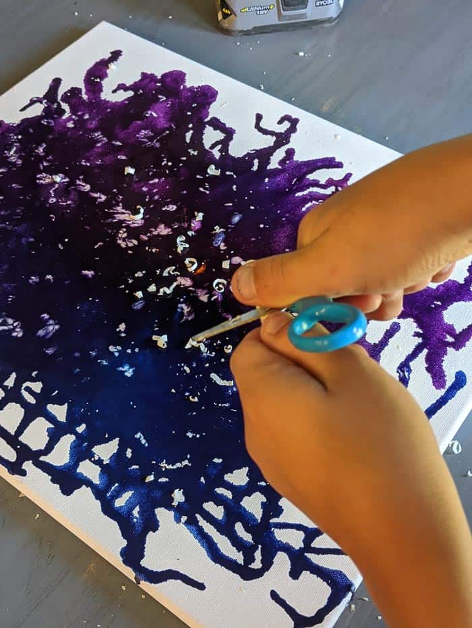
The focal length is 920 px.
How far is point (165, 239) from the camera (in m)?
0.73
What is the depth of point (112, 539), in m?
0.61
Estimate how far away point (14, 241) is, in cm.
74.2
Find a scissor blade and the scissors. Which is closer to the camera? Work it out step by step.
Scissor blade: at (232, 324), depth: about 57.3 cm
Scissors: at (305, 324), depth: about 49.0 cm
Compare the depths: 49.0 < 57.3
Closer: scissors
